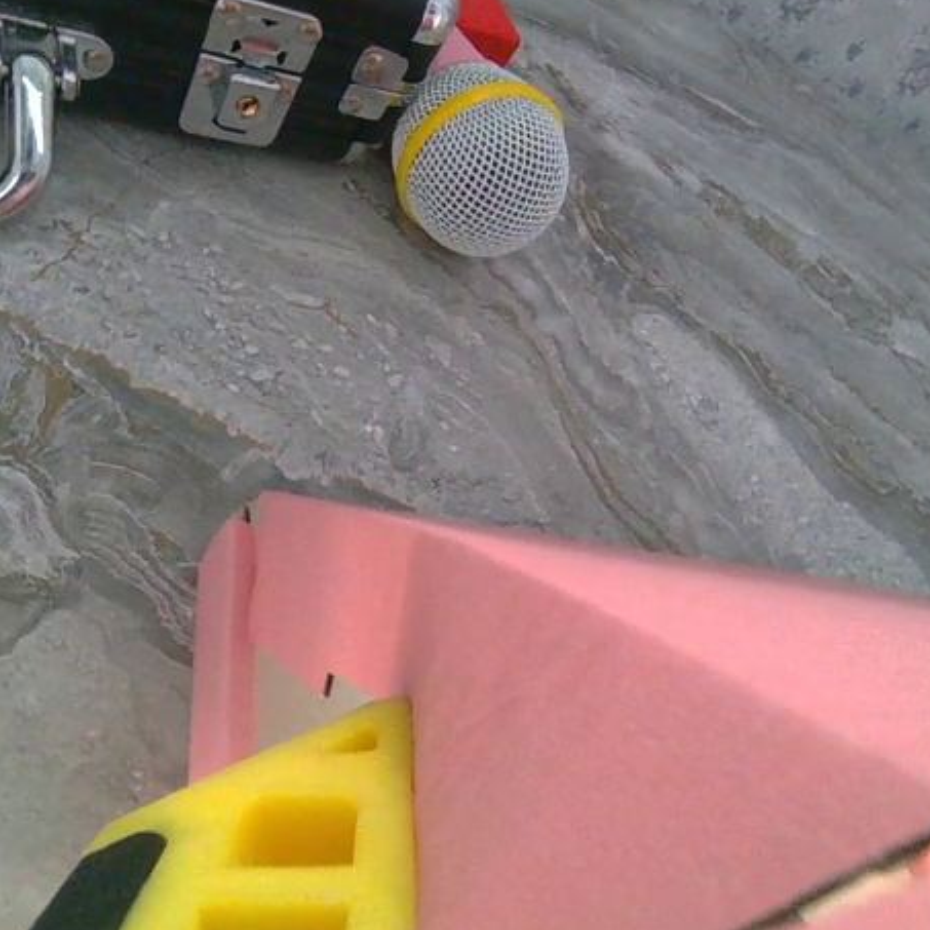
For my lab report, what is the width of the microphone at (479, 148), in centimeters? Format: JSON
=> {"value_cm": 5.3}
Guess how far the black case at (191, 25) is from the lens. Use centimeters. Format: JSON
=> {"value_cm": 18.6}
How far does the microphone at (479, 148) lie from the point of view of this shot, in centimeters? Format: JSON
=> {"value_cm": 21.7}
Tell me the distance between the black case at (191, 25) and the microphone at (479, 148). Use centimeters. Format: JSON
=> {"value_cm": 7.8}
